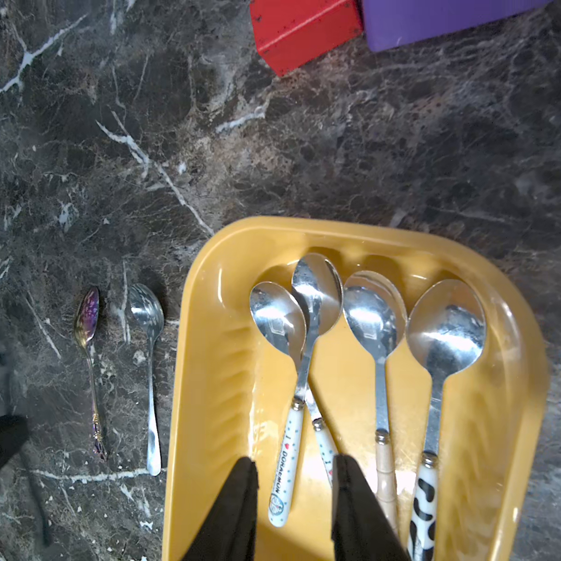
If a torch held at the camera lights two identical objects, which ends up lit more weakly, the plain silver spoon seen at (446,324) or the iridescent spoon seen at (88,312)?
The iridescent spoon.
Which of the iridescent spoon seen at (88,312) or the plain silver spoon seen at (446,324) would come nearer the other if slid rightward in the camera's view?
The iridescent spoon.
To shift a digital zoom from framing the plain silver spoon seen at (446,324) to framing the iridescent spoon seen at (88,312), which horizontal direction must the view pan in the image, left or right?
Left.
